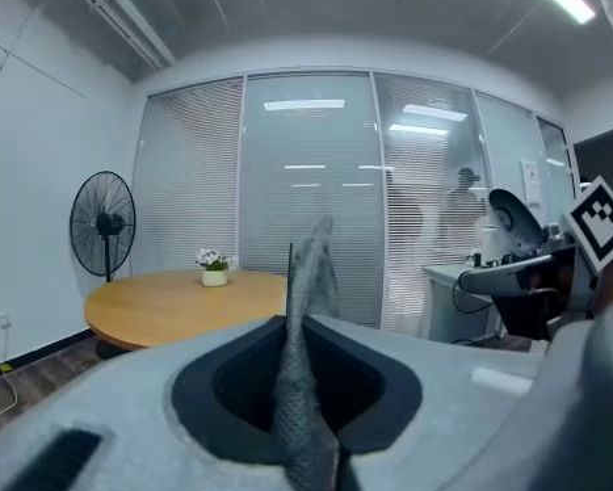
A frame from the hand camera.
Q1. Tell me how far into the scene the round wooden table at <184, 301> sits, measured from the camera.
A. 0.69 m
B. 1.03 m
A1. A

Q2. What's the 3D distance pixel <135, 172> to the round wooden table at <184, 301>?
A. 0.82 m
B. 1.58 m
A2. B

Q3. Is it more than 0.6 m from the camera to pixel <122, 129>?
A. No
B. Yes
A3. B

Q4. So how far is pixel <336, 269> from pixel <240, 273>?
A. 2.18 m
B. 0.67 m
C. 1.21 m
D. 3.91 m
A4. B

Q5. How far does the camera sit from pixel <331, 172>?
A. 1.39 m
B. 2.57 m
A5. A

